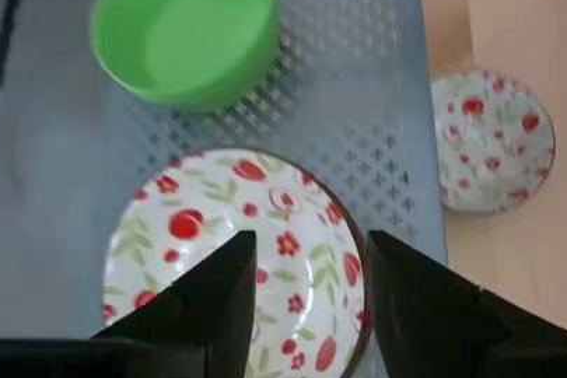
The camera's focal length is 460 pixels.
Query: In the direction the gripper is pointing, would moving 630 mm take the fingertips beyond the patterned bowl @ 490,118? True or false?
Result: true
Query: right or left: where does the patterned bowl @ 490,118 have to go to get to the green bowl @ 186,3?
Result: left
